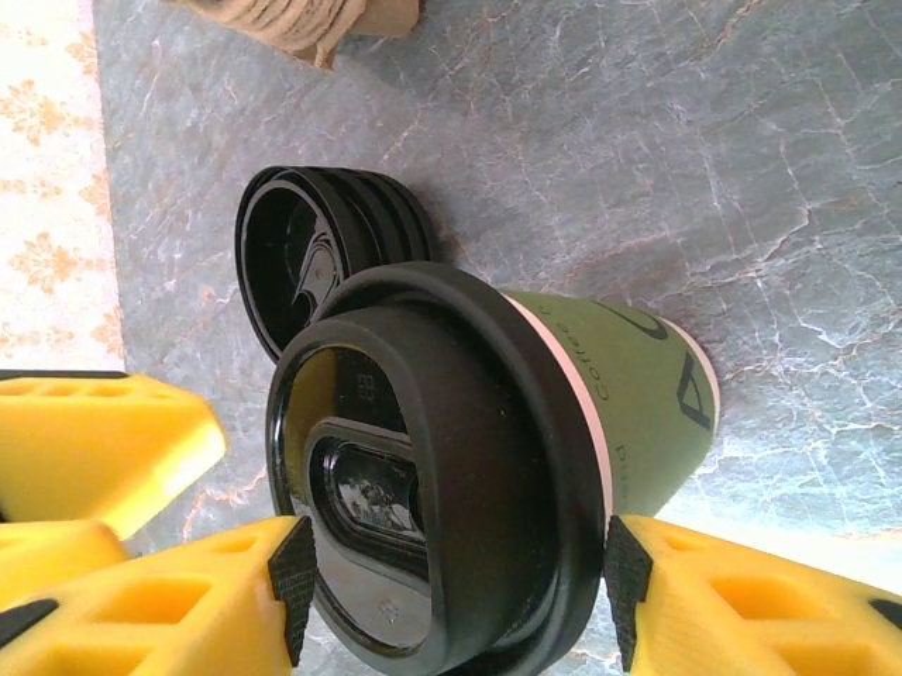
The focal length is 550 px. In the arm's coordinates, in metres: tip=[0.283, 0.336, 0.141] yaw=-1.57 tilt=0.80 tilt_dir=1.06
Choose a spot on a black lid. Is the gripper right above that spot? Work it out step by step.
Black lid: at (423, 465)
Going straight down, the gripper lands at: (458, 540)
Offset right in the image ≈ -0.002 m
Offset up in the image ≈ 0.014 m
Image right, in the arm's axes = (cos(yaw), sin(yaw)) = (cos(-1.57), sin(-1.57)) = (0.001, -1.000)
Image up, in the arm's axes = (-sin(yaw), cos(yaw)) = (1.000, 0.001)
Move = offset right × image right + offset up × image up = -0.002 × (0.001, -1.000) + 0.014 × (1.000, 0.001) = (0.014, 0.002) m
Goal = tip + move = (0.283, 0.336) + (0.014, 0.002) = (0.297, 0.338) m
Length of the move = √(0.014² + 0.002²) = 0.014 m
Lined up (within 0.02 m)? 0.014 < 0.02, so yes
